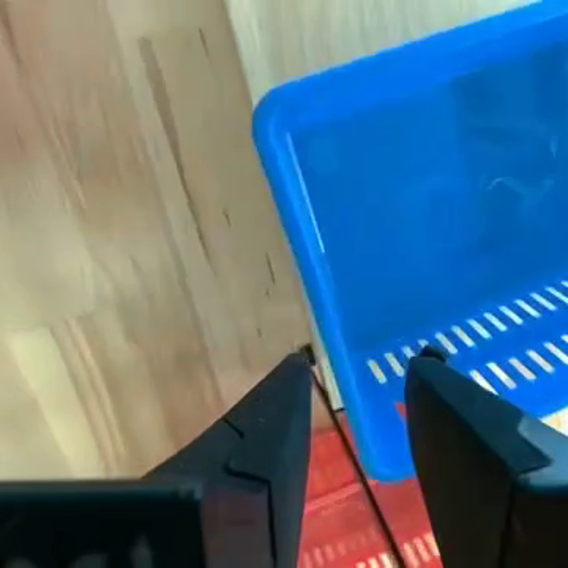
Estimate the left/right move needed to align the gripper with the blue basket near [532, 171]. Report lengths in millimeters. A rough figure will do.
76 mm right
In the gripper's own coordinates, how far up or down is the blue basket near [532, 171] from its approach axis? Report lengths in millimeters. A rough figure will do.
28 mm up
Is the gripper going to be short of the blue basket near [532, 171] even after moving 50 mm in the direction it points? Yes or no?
Yes
